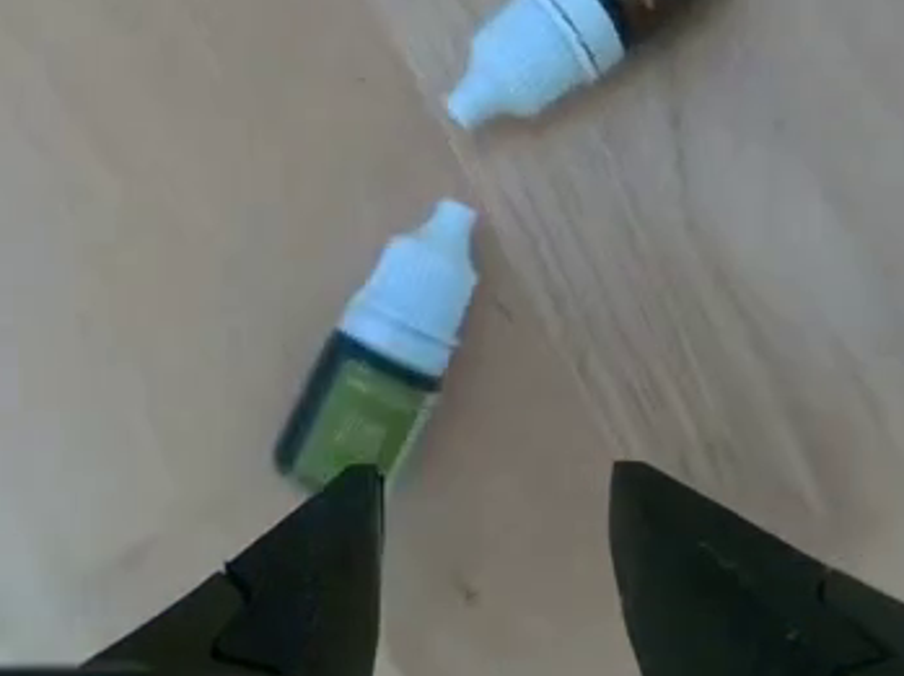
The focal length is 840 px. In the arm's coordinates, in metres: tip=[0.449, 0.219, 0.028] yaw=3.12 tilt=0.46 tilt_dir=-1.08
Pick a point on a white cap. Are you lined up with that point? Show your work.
White cap: at (402, 314)
Spot straight below the gripper: (517, 471)
Gap right in the picture ≈ -0.015 m
Gap up in the picture ≈ 0.025 m
Picture right, in the arm's axes = (cos(yaw), sin(yaw)) = (cos(3.12), sin(3.12)) = (-1.000, 0.022)
Picture up, in the arm's axes = (-sin(yaw), cos(yaw)) = (-0.022, -1.000)
Move = gap right × picture right + gap up × picture up = -0.015 × (-1.000, 0.022) + 0.025 × (-0.022, -1.000) = (0.014, -0.025) m
Goal = tip + move = (0.449, 0.219) + (0.014, -0.025) = (0.463, 0.194) m
Distance to move = √(0.014² + (-0.025)²) = 0.029 m
Lined up (within 0.02 m)? 0.029 ≥ 0.02, so no
